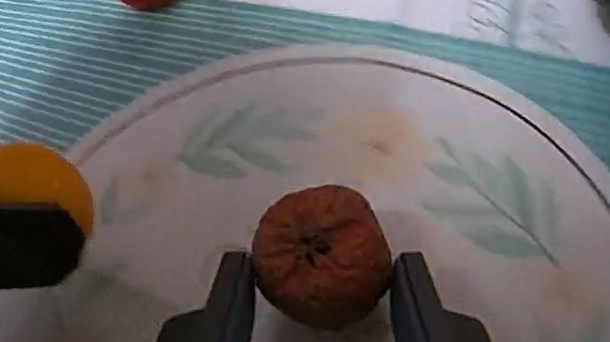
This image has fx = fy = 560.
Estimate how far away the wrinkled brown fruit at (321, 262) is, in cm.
12.4
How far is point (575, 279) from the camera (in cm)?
13.3
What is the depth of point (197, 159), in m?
0.172
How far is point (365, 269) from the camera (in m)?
0.113
